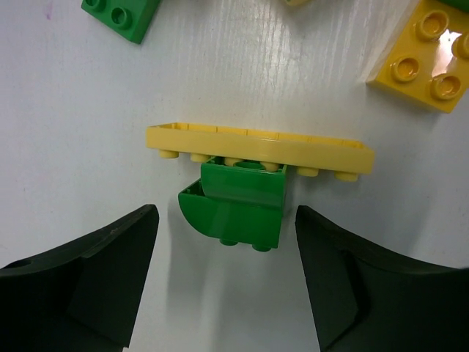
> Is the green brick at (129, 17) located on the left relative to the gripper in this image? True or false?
true
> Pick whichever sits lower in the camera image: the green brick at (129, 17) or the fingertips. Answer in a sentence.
The fingertips are lower in the camera image.
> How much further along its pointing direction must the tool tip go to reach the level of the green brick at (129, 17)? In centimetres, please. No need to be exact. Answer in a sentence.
Ignoring sideways offset, the green brick at (129, 17) is ahead of the fingertips along the gripper's axis by 6 cm.
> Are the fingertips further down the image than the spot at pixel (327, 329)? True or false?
False.
